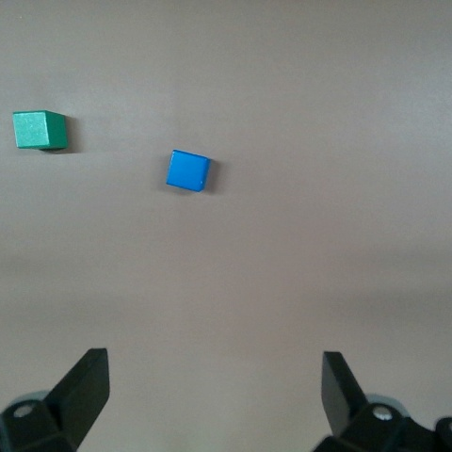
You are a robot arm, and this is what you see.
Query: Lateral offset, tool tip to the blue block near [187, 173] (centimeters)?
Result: left 6.3 cm
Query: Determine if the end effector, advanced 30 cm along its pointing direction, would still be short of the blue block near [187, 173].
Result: yep
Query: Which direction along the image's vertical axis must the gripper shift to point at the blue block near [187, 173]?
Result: up
